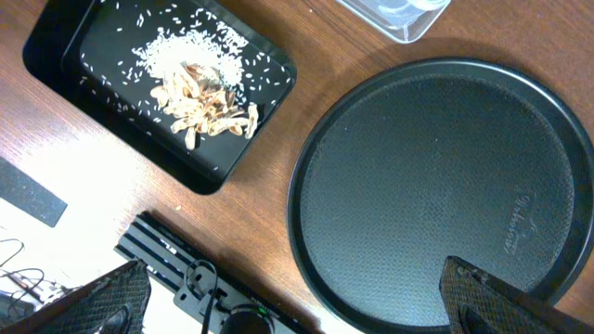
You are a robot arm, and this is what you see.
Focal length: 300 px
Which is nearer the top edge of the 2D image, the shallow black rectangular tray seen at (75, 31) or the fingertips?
the shallow black rectangular tray seen at (75, 31)

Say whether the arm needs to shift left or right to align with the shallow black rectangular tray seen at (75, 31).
left

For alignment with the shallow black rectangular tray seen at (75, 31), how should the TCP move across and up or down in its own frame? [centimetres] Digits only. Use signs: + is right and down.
[-27.3, -6.2]

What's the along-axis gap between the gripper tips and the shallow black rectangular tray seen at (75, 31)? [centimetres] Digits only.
33.0

